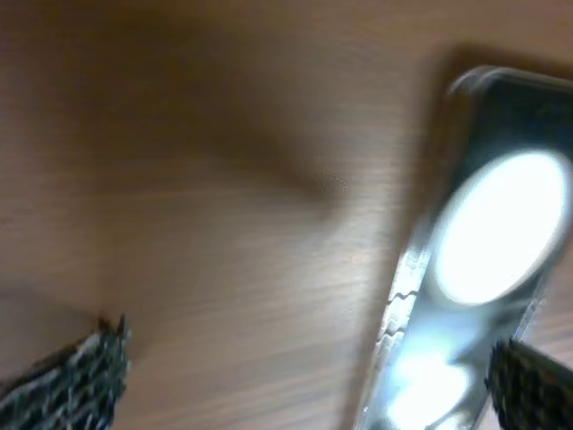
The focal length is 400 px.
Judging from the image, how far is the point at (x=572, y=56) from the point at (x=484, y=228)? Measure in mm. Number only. 60
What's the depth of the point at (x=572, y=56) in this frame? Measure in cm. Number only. 11.6
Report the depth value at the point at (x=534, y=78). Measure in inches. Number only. 4.5
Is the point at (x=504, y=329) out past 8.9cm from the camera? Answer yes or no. yes
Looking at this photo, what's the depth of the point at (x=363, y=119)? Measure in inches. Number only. 3.9
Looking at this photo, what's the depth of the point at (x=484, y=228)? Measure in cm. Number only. 12.1
